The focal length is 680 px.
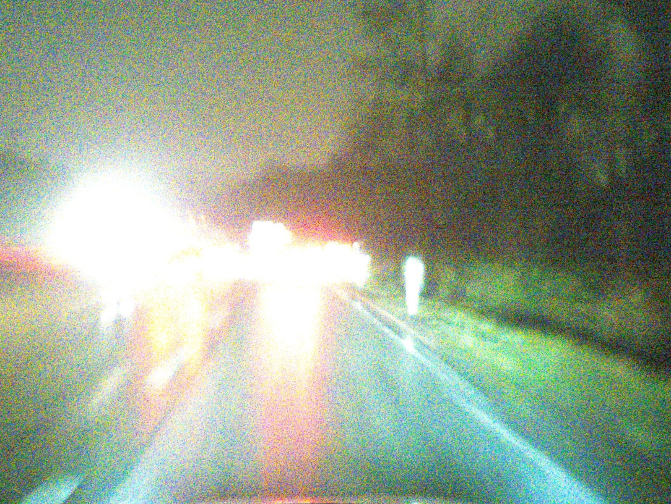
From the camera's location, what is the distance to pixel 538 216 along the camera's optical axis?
25.1m

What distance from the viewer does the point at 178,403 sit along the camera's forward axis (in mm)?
6463

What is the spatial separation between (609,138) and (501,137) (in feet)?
49.4

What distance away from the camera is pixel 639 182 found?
13.3 m

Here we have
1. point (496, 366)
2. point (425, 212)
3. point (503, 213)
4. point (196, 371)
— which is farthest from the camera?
point (425, 212)

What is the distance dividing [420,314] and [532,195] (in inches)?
506

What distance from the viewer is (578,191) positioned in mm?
23765

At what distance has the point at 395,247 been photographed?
4139cm

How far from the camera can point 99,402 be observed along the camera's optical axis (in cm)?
649

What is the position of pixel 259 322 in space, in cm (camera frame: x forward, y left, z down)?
(1380, 154, 137)

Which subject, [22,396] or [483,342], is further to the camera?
[483,342]

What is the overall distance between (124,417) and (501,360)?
527cm

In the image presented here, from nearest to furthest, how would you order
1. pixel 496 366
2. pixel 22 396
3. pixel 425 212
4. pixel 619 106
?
pixel 22 396 → pixel 496 366 → pixel 619 106 → pixel 425 212

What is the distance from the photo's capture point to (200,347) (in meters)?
10.1

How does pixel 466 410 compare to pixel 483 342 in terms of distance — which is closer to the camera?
pixel 466 410

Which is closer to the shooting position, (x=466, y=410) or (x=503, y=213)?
(x=466, y=410)

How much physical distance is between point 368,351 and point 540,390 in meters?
3.29

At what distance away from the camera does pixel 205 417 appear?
6.26 metres

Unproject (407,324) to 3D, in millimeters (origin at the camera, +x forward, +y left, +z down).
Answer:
(13564, -1426, 1368)

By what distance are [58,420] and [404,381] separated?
13.0 feet

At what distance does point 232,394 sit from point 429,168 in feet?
93.7

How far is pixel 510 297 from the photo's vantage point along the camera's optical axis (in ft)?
62.9

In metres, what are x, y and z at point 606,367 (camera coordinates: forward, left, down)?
(8.37, -3.32, 1.35)
